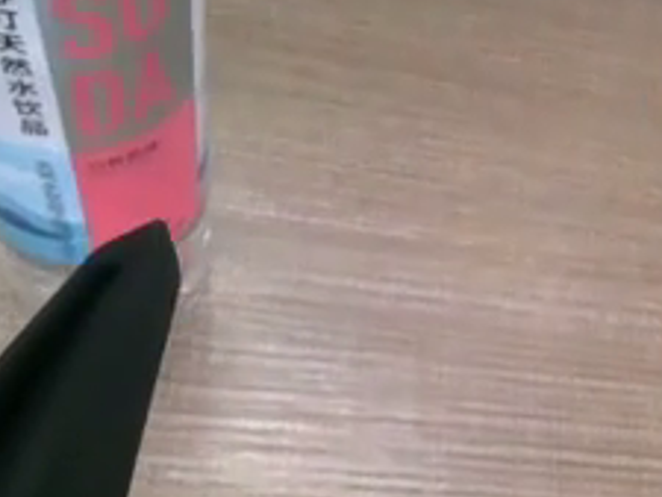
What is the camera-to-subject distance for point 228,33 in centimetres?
34.0

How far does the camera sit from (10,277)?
298 millimetres

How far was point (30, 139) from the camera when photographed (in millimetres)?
222

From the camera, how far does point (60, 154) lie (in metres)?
0.227
